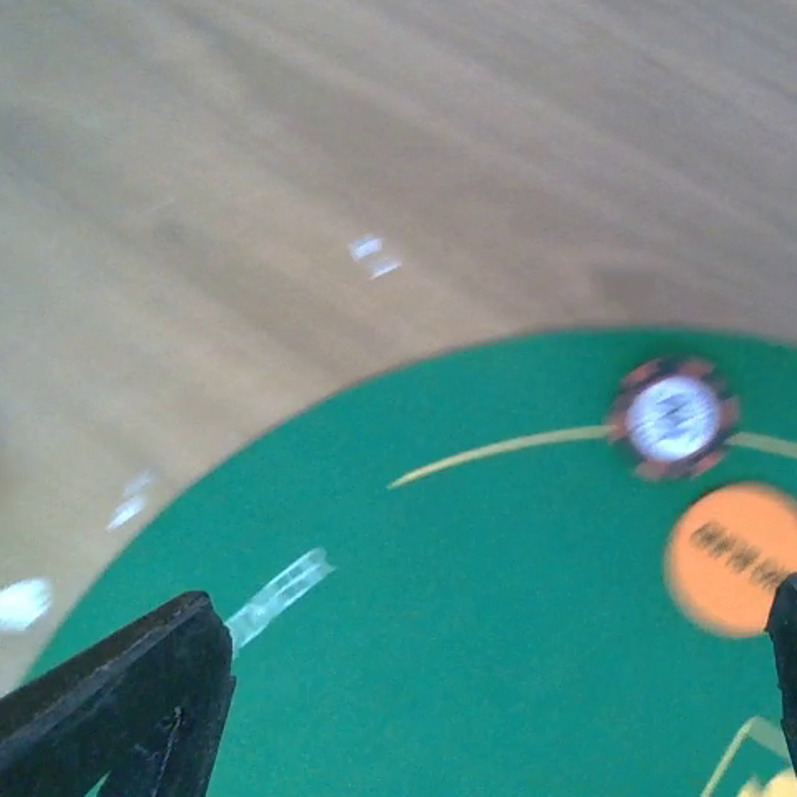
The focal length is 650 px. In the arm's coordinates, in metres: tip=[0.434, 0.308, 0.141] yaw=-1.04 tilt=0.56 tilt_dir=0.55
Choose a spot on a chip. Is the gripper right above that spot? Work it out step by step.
Chip: at (673, 415)
Where the gripper would land: (504, 538)
Offset right in the image ≈ 0.056 m
Offset up in the image ≈ 0.039 m
Image right, in the arm's axes = (cos(yaw), sin(yaw)) = (cos(-1.04), sin(-1.04)) = (0.506, -0.862)
Image up, in the arm's axes = (-sin(yaw), cos(yaw)) = (0.862, 0.506)
Move = offset right × image right + offset up × image up = 0.056 × (0.506, -0.862) + 0.039 × (0.862, 0.506) = (0.062, -0.029) m
Target = tip + move = (0.434, 0.308) + (0.062, -0.029) = (0.496, 0.279) m
Distance to move = √(0.062² + (-0.029)²) = 0.068 m
Lined up (within 0.02 m)? 0.068 ≥ 0.02, so no
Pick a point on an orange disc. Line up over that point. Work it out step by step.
Orange disc: at (748, 535)
Where the gripper would land: (504, 538)
Offset right in the image ≈ 0.082 m
Offset up in the image ≈ -0.001 m
Image right, in the arm's axes = (cos(yaw), sin(yaw)) = (cos(-1.04), sin(-1.04)) = (0.506, -0.862)
Image up, in the arm's axes = (-sin(yaw), cos(yaw)) = (0.862, 0.506)
Move = offset right × image right + offset up × image up = 0.082 × (0.506, -0.862) + (-0.001) × (0.862, 0.506) = (0.041, -0.071) m
Target = tip + move = (0.434, 0.308) + (0.041, -0.071) = (0.475, 0.237) m
Distance to move = √(0.041² + (-0.071)²) = 0.082 m
Lined up to begin with (within 0.02 m)? 0.082 ≥ 0.02, so no
